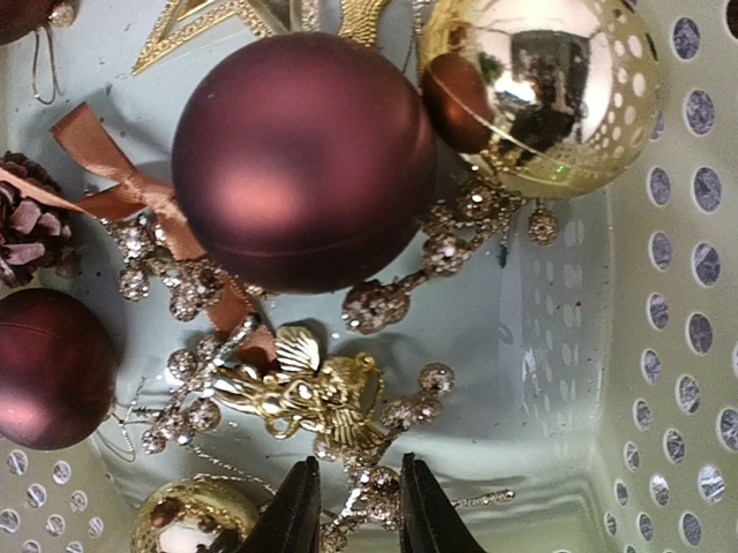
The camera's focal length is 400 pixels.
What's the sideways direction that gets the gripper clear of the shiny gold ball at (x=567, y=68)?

left

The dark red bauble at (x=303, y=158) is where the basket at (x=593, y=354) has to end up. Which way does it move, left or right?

left

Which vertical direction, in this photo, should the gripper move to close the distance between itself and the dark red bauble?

up

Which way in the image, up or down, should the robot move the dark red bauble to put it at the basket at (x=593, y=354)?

down

